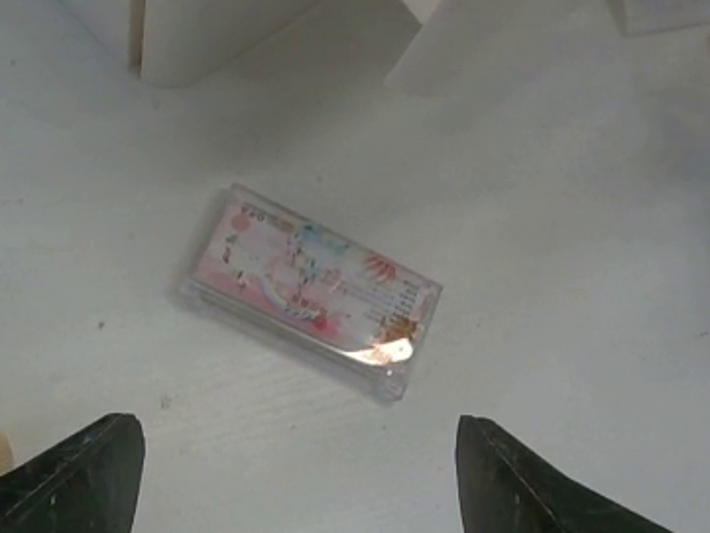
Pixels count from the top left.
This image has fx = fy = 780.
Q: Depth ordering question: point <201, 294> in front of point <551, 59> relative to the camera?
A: Yes.
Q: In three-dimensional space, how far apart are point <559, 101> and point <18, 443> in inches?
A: I'd say 13.7 in.
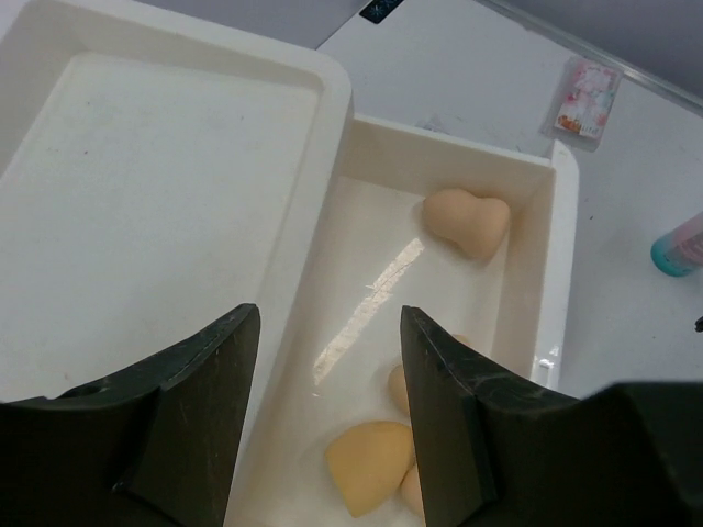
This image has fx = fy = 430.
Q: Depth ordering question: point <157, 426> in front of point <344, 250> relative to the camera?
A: Yes.
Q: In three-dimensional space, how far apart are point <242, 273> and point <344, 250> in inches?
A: I'd say 3.9 in.
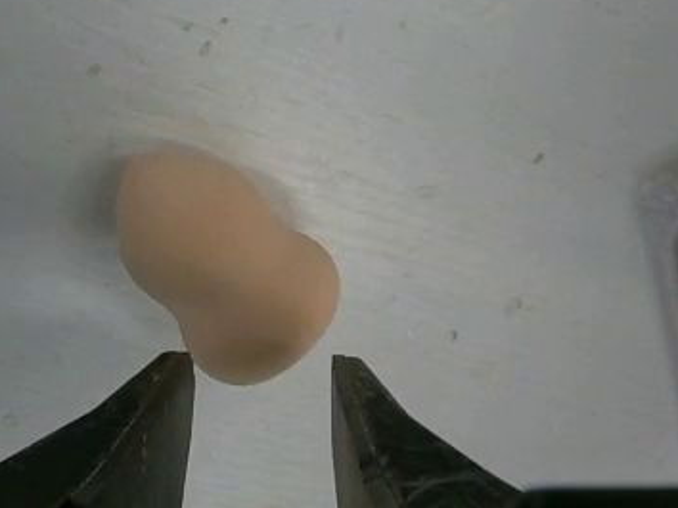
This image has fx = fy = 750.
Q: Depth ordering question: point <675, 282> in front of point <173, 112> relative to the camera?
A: No.
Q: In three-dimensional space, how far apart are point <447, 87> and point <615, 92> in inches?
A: I'd say 1.9 in.
